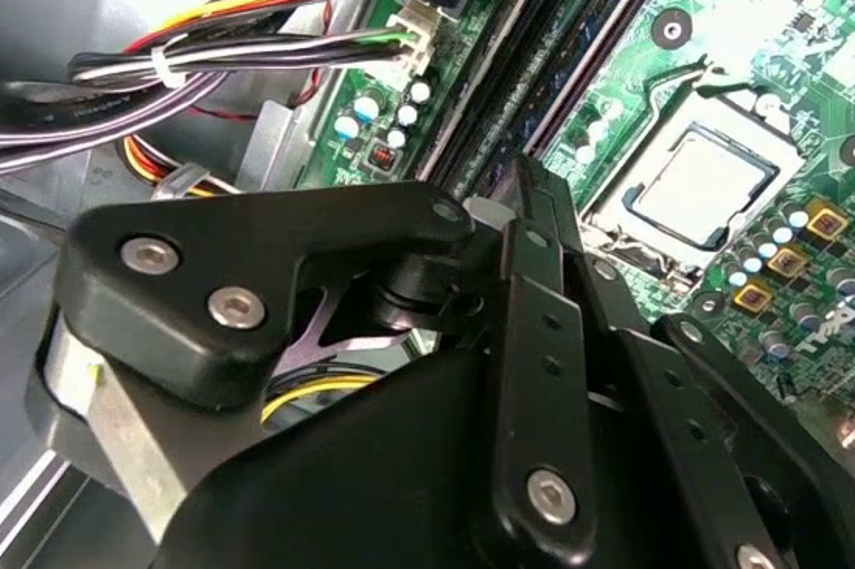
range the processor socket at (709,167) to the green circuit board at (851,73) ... 48 mm
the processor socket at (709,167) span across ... 65 mm
